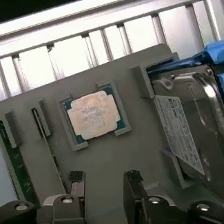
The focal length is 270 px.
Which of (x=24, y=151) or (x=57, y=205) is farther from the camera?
(x=24, y=151)

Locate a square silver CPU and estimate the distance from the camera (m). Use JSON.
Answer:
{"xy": [92, 116], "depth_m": 0.276}

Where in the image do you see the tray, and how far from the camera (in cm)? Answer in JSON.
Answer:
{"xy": [110, 172], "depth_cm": 29.6}

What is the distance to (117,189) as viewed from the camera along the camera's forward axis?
11.75 inches

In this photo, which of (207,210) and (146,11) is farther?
(146,11)

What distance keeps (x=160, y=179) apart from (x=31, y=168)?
0.139 metres

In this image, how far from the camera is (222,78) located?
0.475 feet

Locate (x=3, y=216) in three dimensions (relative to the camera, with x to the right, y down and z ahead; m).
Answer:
(-0.038, 0.036, 0.093)

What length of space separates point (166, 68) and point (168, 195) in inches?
5.90

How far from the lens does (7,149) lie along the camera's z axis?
258mm

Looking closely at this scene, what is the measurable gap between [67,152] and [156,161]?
0.315 feet

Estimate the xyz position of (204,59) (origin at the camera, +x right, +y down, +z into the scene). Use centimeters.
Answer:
(5.2, -3.0, 15.8)

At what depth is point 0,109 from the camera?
281 millimetres

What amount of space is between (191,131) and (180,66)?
0.047m

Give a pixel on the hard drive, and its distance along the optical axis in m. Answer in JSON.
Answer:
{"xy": [200, 136], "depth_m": 0.189}

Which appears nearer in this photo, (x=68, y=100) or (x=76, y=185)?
(x=76, y=185)

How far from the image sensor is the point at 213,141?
0.561 ft

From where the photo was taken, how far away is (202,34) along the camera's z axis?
30.4cm

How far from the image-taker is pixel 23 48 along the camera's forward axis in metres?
0.285

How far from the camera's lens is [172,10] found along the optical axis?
0.299 m
